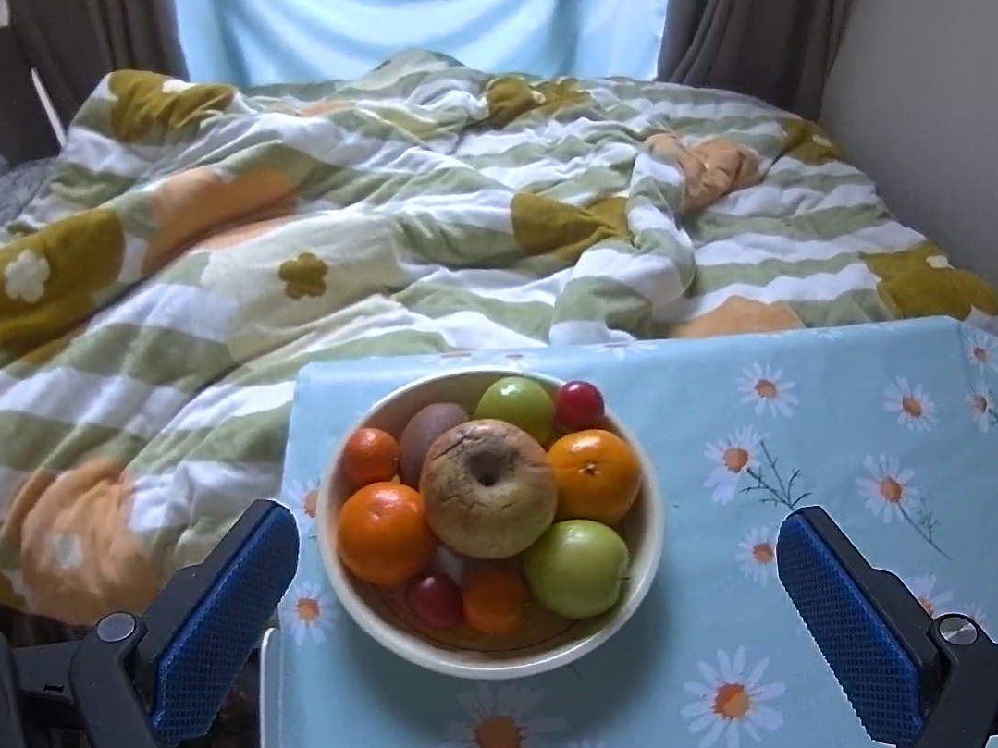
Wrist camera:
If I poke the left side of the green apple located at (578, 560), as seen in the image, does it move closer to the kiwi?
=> No
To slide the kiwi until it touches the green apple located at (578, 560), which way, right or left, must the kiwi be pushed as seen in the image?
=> Right
